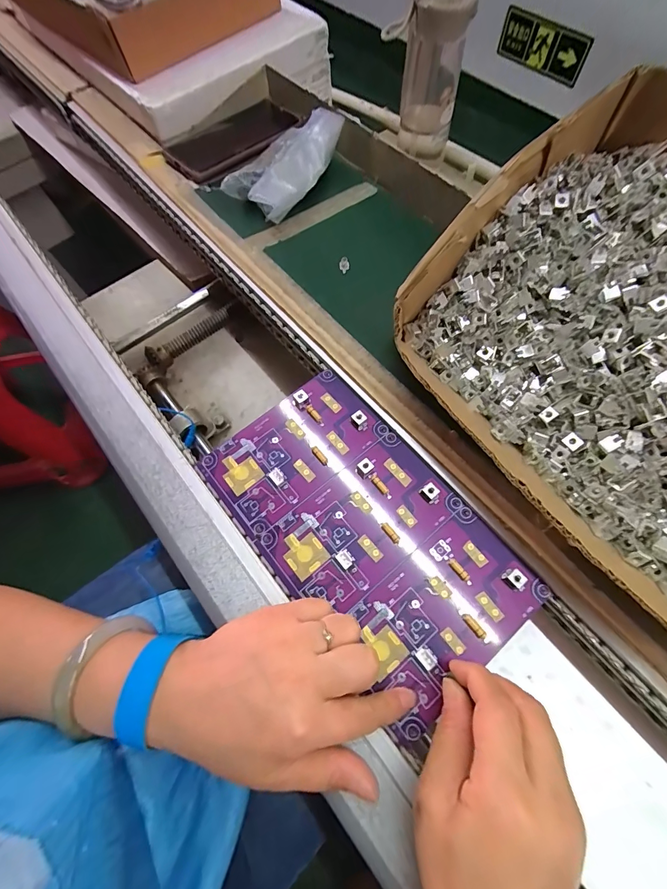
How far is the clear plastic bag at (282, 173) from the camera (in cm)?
41.9
